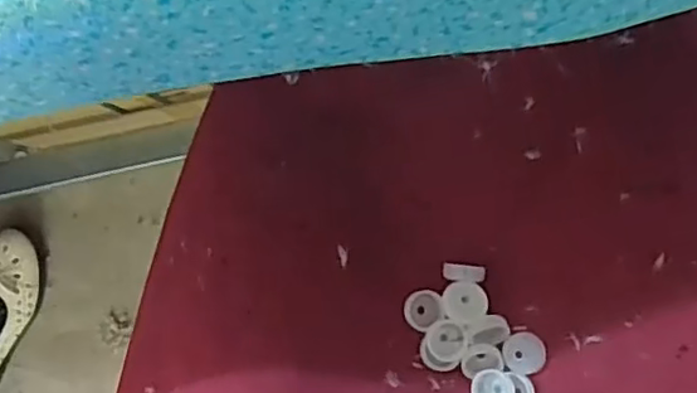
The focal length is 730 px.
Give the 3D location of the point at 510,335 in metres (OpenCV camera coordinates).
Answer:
(0.064, 0.056, 0.296)

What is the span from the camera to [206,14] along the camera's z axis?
0.14 metres

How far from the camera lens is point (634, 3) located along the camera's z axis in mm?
147

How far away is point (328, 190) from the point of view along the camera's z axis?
302 millimetres

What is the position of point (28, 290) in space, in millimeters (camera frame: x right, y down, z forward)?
(-403, 118, 898)

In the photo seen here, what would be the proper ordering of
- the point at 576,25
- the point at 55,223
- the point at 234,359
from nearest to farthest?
the point at 576,25 → the point at 234,359 → the point at 55,223

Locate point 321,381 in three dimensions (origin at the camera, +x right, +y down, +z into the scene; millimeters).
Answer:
(-11, 73, 287)

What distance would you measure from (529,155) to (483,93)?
0.099ft

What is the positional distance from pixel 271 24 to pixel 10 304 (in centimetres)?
85.6

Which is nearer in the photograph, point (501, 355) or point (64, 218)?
point (501, 355)

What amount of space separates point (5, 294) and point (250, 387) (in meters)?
0.72

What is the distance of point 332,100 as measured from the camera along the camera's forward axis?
0.30 metres

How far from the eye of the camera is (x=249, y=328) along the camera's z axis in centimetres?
28.3

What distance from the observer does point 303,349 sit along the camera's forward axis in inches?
11.31

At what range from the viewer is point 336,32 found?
0.15 meters

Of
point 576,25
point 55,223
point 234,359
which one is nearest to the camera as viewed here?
point 576,25

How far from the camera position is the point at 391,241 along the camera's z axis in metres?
0.30

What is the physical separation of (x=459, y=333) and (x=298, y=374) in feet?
0.22

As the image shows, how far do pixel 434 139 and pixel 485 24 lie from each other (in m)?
0.16

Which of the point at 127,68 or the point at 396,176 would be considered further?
the point at 396,176

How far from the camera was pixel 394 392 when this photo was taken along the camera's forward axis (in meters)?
0.29

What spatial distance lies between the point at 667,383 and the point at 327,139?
15.5 cm
